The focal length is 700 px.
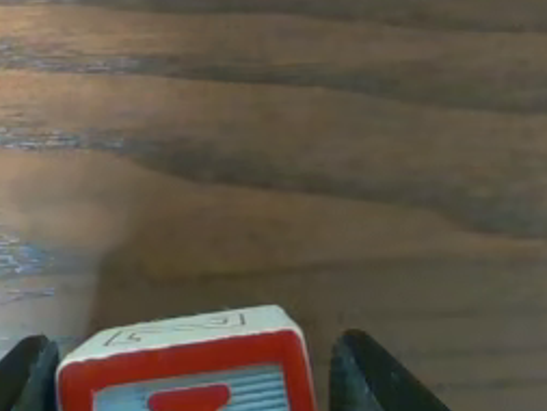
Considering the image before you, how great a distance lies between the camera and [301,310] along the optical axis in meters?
0.116

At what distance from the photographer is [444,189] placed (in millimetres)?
119

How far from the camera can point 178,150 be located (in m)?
0.116

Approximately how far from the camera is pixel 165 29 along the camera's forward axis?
11.7 cm

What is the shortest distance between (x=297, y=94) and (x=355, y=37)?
14 mm

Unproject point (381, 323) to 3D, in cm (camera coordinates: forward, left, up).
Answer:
(11.7, -1.7, -1.8)

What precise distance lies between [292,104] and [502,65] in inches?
1.41

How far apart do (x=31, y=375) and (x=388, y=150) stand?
0.218 feet

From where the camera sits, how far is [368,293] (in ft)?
0.384

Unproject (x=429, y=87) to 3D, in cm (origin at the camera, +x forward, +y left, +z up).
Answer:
(12.0, -2.6, 2.0)

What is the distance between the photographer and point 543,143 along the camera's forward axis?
0.397 ft

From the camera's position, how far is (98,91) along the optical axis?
115mm

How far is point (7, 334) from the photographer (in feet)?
0.367

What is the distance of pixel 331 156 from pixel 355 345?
0.035 m

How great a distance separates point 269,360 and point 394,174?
0.153 ft

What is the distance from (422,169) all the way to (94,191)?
0.178 feet

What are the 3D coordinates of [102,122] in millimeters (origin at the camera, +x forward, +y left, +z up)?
(115, 29, 14)

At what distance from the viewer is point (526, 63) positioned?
0.122 metres
